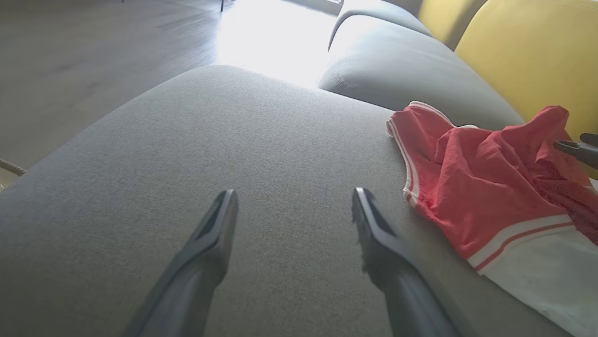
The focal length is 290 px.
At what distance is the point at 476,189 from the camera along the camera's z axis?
0.933 feet

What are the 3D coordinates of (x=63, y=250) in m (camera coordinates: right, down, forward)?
(-0.157, 0.055, 0.189)

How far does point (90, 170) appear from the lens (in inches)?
9.62

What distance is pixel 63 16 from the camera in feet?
4.36

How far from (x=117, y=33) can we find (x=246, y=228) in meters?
1.57

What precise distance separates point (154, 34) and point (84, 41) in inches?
13.02

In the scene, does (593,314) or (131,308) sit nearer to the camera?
(131,308)

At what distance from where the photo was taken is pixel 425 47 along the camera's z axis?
1075mm

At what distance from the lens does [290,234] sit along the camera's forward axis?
0.765 ft

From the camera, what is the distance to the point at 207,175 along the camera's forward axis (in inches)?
10.24

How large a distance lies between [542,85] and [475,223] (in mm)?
786

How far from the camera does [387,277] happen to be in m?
0.07

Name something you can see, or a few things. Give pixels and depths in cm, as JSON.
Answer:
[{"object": "garment", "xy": [483, 196], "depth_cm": 28.3}, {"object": "yellow backrest", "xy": [566, 47], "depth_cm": 74.5}]

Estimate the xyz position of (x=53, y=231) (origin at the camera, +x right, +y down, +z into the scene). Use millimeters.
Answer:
(-172, 45, 196)

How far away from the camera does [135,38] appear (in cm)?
133.8

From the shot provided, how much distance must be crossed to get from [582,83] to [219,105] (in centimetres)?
84.4

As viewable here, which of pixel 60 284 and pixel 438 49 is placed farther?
pixel 438 49

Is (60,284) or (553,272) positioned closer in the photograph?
(60,284)
